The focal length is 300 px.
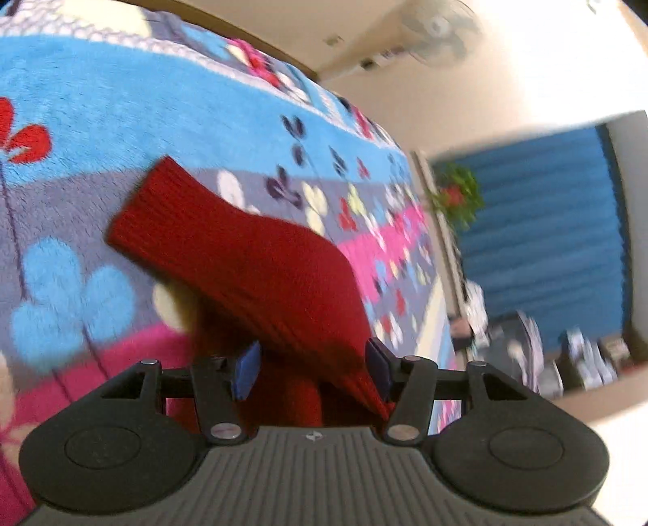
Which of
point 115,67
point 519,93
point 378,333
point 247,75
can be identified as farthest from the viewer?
point 519,93

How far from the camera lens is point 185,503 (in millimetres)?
37

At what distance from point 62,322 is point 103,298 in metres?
0.03

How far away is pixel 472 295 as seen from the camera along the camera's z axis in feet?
6.00

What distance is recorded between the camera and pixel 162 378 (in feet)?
0.27

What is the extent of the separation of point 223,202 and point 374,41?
1.74 m

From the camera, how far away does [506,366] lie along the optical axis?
1757 mm

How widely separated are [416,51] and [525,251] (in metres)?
1.68

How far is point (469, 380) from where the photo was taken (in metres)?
0.08

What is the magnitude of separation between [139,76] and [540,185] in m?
2.54

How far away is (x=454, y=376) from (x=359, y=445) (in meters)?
0.05

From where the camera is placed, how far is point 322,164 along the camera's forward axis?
38.6 centimetres

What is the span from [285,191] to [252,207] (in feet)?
0.20

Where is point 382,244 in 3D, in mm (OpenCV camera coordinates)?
(123, -50, 556)

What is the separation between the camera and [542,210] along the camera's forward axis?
6.035ft

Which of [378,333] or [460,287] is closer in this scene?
[378,333]

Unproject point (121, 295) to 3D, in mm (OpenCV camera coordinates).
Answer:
(-103, 13, 135)

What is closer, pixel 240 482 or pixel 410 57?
pixel 240 482

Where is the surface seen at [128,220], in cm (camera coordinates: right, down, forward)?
(-10.3, -2.8, 14.1)

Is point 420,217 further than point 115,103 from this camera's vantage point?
Yes

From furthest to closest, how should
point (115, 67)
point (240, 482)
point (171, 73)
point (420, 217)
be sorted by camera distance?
point (420, 217), point (171, 73), point (115, 67), point (240, 482)

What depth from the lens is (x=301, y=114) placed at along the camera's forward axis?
35.3 centimetres

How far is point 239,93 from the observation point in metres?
0.25
